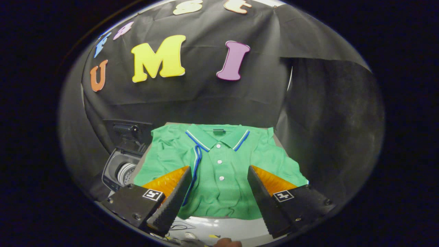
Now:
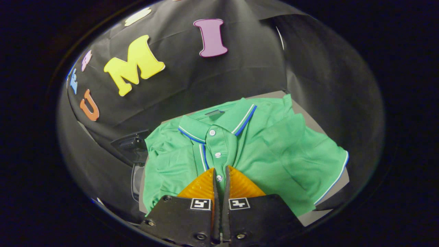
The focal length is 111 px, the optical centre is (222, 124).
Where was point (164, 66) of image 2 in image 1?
[183, 73]
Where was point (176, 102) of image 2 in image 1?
[177, 107]
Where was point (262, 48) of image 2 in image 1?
[269, 86]
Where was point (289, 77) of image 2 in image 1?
[281, 117]
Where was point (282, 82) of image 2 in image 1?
[273, 120]
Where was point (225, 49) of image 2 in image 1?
[238, 76]
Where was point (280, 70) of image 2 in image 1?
[276, 109]
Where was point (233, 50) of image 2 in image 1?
[245, 79]
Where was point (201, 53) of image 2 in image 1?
[218, 73]
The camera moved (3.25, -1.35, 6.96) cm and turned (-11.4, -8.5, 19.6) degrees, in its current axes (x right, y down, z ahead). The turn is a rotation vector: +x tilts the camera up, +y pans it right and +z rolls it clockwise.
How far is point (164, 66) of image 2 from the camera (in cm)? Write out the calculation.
Same point in image 1: (183, 73)
Lens distortion: too large to triangulate
Depth by eye ≈ 42.1 cm
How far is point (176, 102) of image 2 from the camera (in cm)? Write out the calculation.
Same point in image 1: (177, 107)
Lens distortion: too large to triangulate
Depth by eye ≈ 59.5 cm
